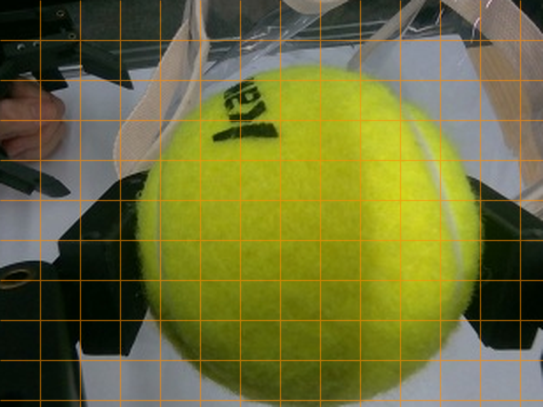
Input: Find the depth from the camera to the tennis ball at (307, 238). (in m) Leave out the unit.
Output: 0.059
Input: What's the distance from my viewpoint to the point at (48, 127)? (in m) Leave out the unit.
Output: 0.308
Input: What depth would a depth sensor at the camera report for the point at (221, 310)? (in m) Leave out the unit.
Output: 0.062
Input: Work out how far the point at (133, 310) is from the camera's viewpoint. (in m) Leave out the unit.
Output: 0.080
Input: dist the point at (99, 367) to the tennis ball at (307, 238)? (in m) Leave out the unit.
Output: 0.306
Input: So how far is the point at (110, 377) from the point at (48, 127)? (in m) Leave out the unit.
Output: 0.207
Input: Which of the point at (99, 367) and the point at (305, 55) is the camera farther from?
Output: point at (305, 55)
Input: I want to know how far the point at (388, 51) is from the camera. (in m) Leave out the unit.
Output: 0.384
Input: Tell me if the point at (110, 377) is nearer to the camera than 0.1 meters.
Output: No.
